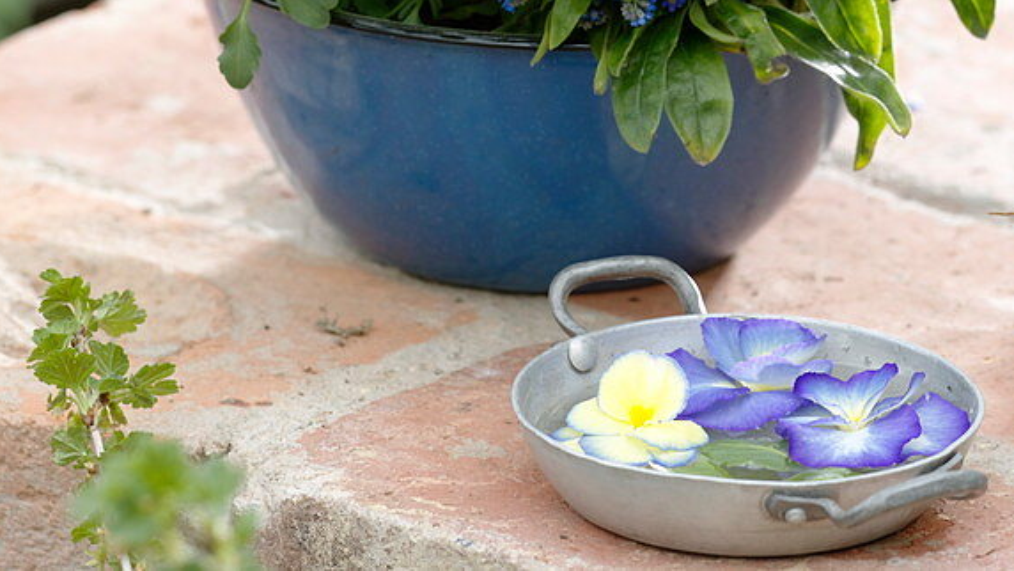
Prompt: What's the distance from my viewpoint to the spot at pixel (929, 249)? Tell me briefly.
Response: About 1.37m.

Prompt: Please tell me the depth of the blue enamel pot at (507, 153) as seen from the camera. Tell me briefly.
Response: Approximately 1.25m.

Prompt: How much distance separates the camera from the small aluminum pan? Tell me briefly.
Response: Depth: 1.13m.

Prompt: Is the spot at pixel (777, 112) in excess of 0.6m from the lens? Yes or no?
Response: Yes

